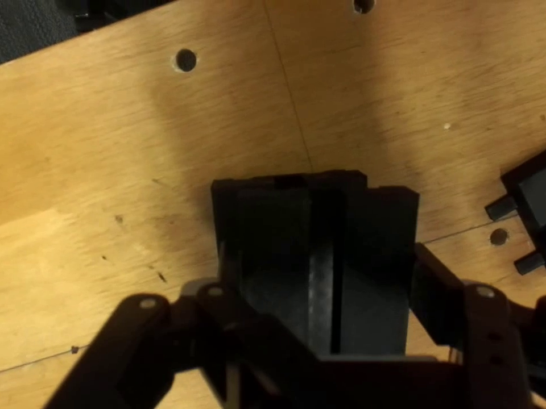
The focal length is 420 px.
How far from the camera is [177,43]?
180 mm

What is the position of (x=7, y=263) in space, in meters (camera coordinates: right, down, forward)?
(-0.134, 0.030, 0.202)

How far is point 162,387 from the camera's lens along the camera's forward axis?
0.111 metres

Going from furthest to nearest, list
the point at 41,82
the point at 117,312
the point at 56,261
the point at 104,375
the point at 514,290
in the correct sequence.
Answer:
the point at 514,290 → the point at 56,261 → the point at 41,82 → the point at 117,312 → the point at 104,375

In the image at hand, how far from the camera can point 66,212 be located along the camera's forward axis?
19.7 cm

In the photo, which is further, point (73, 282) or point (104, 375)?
point (73, 282)

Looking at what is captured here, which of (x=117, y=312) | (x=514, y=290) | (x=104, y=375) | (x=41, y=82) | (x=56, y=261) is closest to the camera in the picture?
(x=104, y=375)

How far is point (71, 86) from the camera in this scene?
0.181m

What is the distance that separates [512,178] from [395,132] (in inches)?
2.30

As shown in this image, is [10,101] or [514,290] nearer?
[10,101]

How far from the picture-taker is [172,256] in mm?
208

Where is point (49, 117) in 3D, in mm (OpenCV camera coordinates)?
(-102, -40, 184)

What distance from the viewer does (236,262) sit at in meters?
0.142

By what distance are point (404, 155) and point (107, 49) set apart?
0.143m

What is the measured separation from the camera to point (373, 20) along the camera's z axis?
184mm

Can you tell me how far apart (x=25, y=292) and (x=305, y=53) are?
0.182 metres

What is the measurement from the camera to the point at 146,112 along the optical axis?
0.187 meters

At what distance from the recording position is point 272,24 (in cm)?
18.1

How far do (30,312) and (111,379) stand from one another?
0.525ft

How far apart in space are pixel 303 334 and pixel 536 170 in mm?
131

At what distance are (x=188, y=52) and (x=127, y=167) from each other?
60mm

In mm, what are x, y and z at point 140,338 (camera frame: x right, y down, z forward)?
(-31, 32, 97)
